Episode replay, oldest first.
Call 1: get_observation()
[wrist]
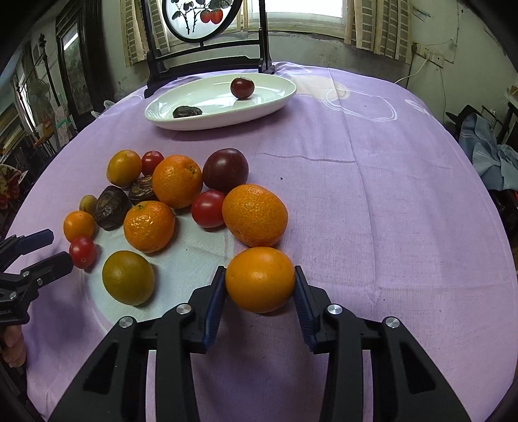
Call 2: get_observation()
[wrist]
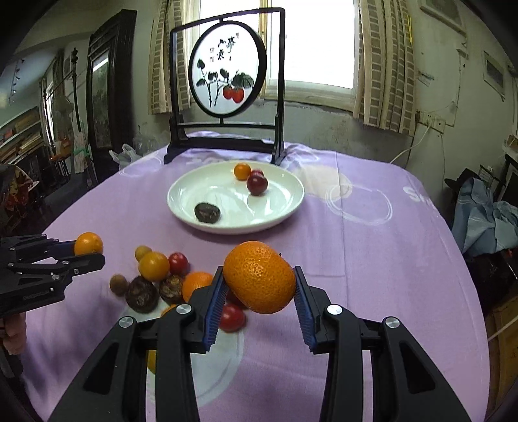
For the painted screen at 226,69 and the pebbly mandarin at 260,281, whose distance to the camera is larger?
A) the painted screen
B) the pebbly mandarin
A
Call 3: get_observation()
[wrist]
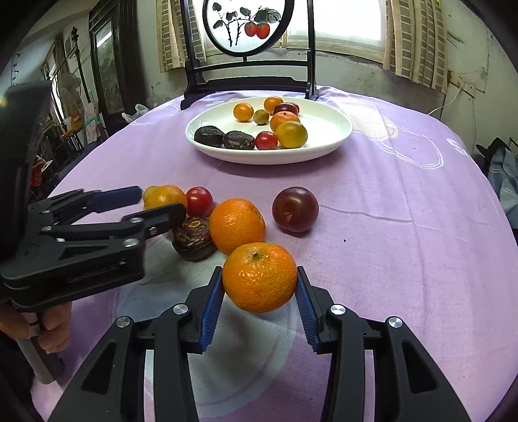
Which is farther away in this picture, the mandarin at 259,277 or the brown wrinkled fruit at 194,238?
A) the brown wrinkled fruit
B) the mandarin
A
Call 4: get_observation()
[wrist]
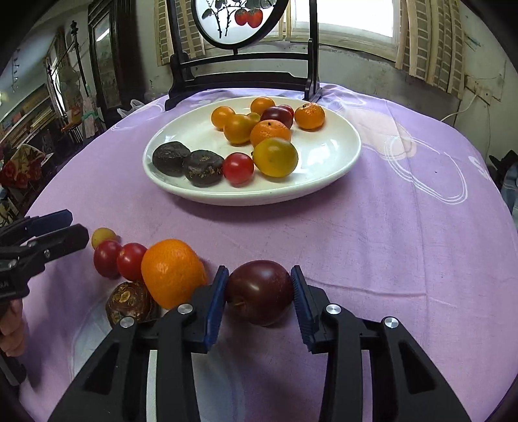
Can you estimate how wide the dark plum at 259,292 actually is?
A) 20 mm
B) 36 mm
B
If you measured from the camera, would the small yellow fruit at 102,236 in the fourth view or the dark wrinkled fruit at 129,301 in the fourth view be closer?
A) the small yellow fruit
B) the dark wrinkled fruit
B
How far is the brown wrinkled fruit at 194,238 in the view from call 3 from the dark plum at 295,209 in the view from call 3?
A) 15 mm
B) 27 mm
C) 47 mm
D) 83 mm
D
